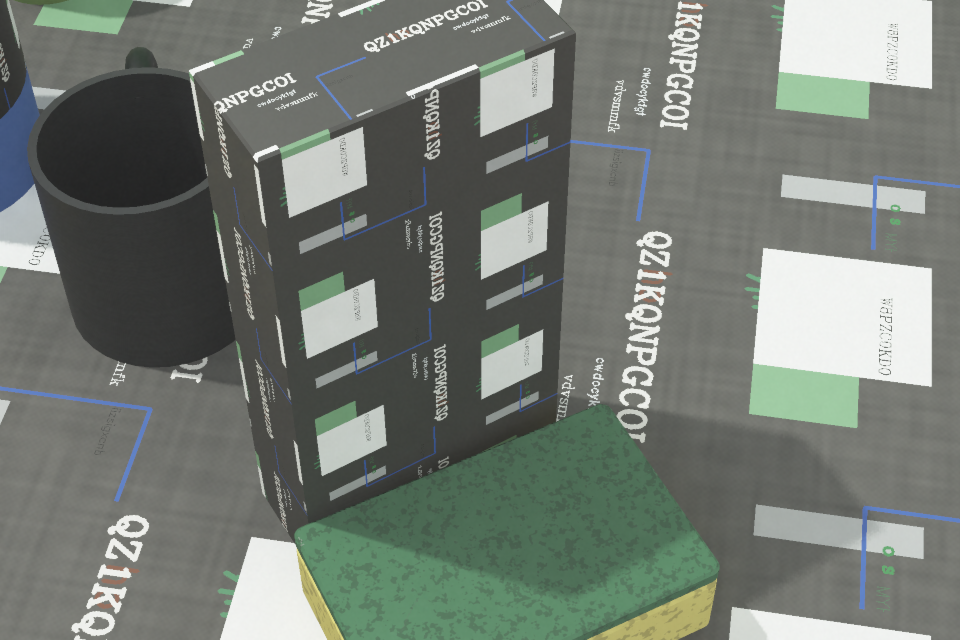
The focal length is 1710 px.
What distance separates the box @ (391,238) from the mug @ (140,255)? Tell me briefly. ~13.8 centimetres
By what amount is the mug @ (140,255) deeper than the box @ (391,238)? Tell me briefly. 10.7 centimetres behind.
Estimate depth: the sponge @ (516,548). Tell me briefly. Its depth is about 51.1 centimetres.
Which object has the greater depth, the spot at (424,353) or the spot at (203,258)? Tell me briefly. The spot at (203,258).
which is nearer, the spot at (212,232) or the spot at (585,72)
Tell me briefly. Should be the spot at (212,232).
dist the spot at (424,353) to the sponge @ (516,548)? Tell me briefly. About 6.7 centimetres, straight-line.
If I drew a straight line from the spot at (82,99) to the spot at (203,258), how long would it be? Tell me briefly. Straight line: 7.1 centimetres.
